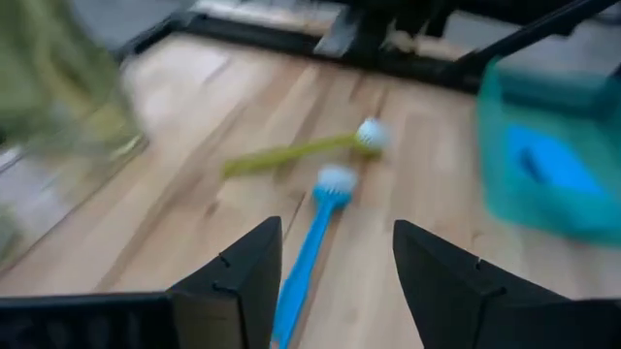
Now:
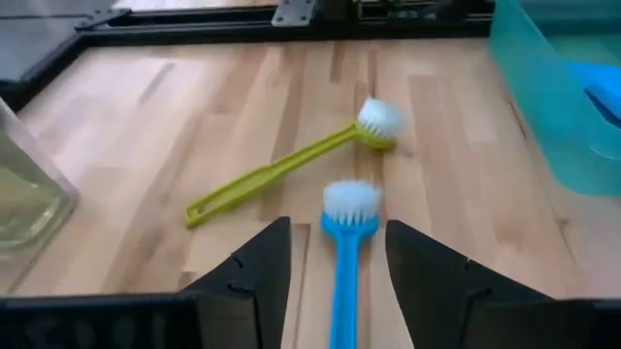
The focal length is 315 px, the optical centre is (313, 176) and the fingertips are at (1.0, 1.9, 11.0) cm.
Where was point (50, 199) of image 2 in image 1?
[132, 135]
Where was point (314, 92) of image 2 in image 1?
[334, 106]
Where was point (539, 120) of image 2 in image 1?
[486, 163]
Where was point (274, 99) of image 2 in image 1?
[303, 104]
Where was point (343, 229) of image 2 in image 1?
[325, 196]
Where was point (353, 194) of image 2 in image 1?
[338, 176]
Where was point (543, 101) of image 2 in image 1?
[491, 150]
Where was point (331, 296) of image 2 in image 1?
[306, 237]
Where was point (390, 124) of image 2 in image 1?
[379, 139]
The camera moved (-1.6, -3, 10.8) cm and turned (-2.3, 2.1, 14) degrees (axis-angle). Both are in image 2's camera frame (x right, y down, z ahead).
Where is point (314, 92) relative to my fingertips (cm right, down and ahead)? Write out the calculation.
Same point in image 1: (334, 106)
Lens distortion: small
With the camera's turn undone = (334, 106) rotated by (2.3, -2.1, -14) degrees = (303, 91)
Disparity in x = 303 - 314 = -11 px
Pixels from centre = 303 - 313 = -10 px
Depth = (focal length * move right - pixels from centre * move ahead) / disparity = (315 * (-1.6) - (-10) * 10.8) / (-11) = (-504 - (-108)) / (-11) = -396 / (-11) = 36.0 cm
Right of the camera = (x - centre x) * depth / focal length = (314 - 313) * 36.0 / 315 = 0.1 cm
Down from the camera = (y - centre y) * depth / focal length = (92 - 176) * 36.0 / 315 = -9.6 cm
Offset = (right, down, depth) - fingertips = (0.1, -9.6, 36.0) - (1.0, 1.9, 11.0) = (-0.9, -11.5, 25.0) cm
Between the fingers? no
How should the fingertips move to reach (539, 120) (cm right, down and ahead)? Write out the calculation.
Same point in image 1: (486, 163)
Lens distortion: small
With the camera's turn undone = (486, 163) rotated by (2.3, -2.1, -14) degrees = (463, 111)
Disparity in x = 463 - 539 = -76 px
Pixels from centre = 463 - 313 = 150 px
Depth = (focal length * move right - pixels from centre * move ahead) / disparity = (315 * (-1.6) - 150 * 10.8) / (-76) = (-504 - 1620) / (-76) = -2124 / (-76) = 27.9 cm
Right of the camera ≈ 20.4 cm
Down from the camera ≈ -5.0 cm
Offset = (right, down, depth) - fingertips = (20.4, -5.0, 27.9) - (1.0, 1.9, 11.0) = (19.4, -6.9, 16.9) cm
Between the fingers? no
